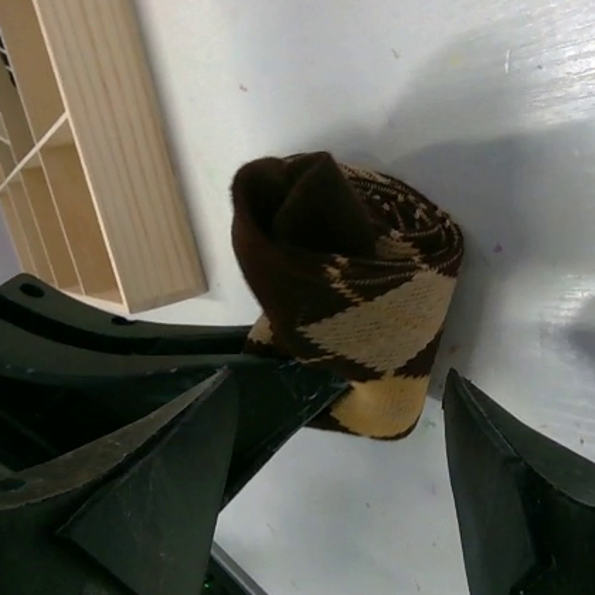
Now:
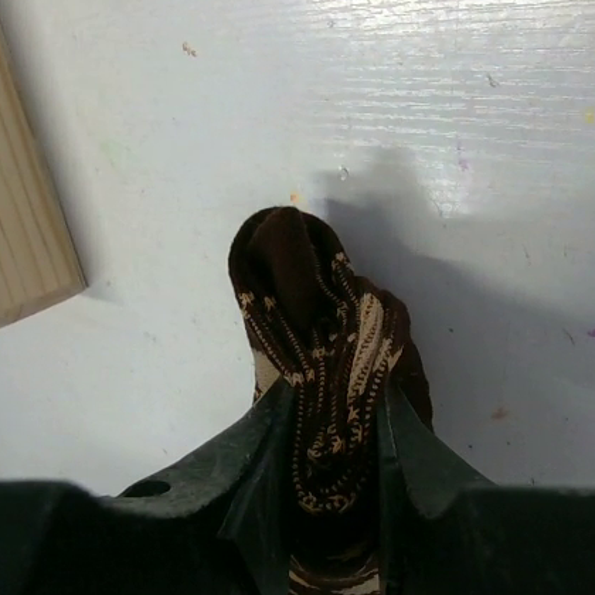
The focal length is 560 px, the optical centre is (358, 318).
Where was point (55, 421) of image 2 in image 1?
hidden
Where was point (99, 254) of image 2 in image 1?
[212, 261]
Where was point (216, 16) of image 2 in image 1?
[252, 59]
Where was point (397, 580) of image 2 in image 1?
on the gripper
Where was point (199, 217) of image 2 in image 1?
hidden
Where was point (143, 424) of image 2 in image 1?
hidden
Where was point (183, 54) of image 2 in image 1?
[240, 92]
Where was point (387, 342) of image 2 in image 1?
moved
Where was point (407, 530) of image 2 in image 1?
on the gripper
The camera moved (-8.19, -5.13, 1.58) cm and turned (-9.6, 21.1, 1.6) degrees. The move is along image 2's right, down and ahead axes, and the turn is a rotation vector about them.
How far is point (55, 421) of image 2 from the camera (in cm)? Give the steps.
In image 1: hidden, so can't triangulate
Depth by eye ~ 36.7 cm
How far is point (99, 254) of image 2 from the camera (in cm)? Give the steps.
In image 1: (212, 261)
Lens distortion: small
With the camera's turn undone = (212, 261) rotated by (9.6, -21.1, -1.6) degrees = (-59, 150)
Disparity in x = -59 - 99 = -158 px
Pixels from centre = -59 - 358 = -417 px
Depth = (focal length * move right - pixels from centre * move ahead) / disparity = (560 * (-8.19) - (-417) * 1.58) / (-158) = (-4586.4 - (-658.86)) / (-158) = -3927.54 / (-158) = 24.9 cm
